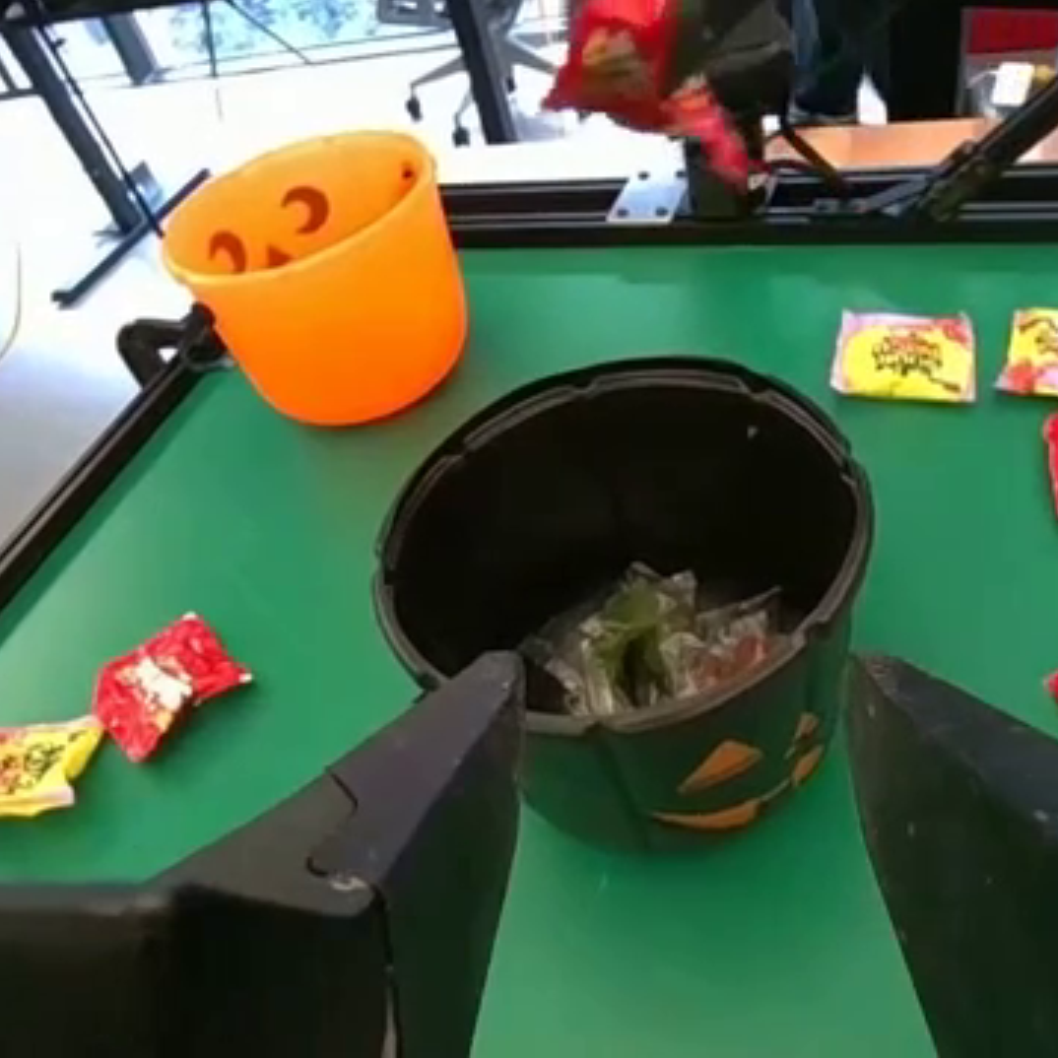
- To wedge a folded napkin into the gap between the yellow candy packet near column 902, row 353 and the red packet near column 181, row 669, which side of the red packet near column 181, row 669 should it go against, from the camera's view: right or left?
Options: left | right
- right
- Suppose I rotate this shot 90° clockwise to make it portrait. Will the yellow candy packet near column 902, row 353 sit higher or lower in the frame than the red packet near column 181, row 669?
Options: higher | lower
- lower
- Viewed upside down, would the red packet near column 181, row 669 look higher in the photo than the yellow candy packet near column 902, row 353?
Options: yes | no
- yes
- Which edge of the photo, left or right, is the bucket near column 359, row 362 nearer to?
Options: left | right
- left
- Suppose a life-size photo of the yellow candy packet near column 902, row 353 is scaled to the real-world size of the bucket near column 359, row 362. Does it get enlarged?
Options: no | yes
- yes
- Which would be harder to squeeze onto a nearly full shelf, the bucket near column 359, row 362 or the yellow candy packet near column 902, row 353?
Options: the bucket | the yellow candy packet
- the bucket
